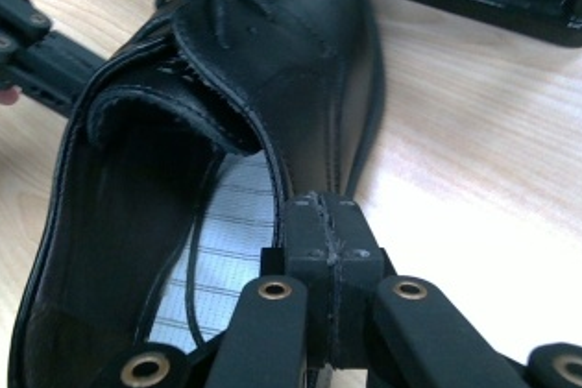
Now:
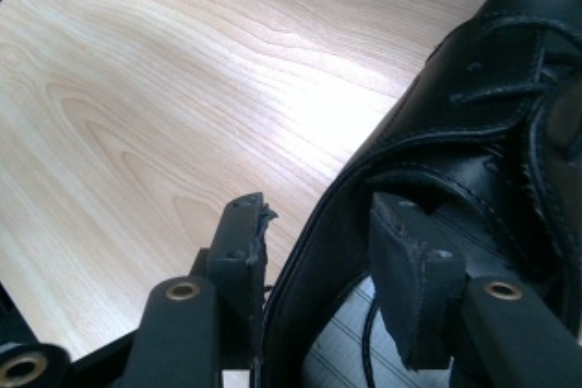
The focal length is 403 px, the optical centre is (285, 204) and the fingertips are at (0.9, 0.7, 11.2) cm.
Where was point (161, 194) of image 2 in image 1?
[8, 191]
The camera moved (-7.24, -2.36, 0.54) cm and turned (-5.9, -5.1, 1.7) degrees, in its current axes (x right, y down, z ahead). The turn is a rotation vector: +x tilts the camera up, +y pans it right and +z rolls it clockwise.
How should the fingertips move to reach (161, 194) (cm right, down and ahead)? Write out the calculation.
Same point in image 1: (8, 191)
Lens distortion: small
With the camera's turn undone = (8, 191) rotated by (5.9, 5.1, -1.7) degrees = (55, 158)
Parallax in x = 55 - 161 = -106 px
Pixels from centre = 55 - 285 = -230 px
Depth = (focal length · move right - pixels from centre · move ahead) / parallax = (403 · (-7.24) - (-230) · 0.54) / (-106) = (-2917.72 - (-124.2)) / (-106) = -2793.52 / (-106) = 26.4 cm
Right of the camera = (x - centre x) · depth / focal length = (161 - 285) · 26.4 / 403 = -8.1 cm
Down from the camera = (y - centre y) · depth / focal length = (194 - 204) · 26.4 / 403 = -0.7 cm
Offset = (right, down, depth) - fingertips = (-8.1, -0.7, 26.4) - (0.9, 0.7, 11.2) = (-9.0, -1.4, 15.2) cm
Would the fingertips close on that exact spot? no
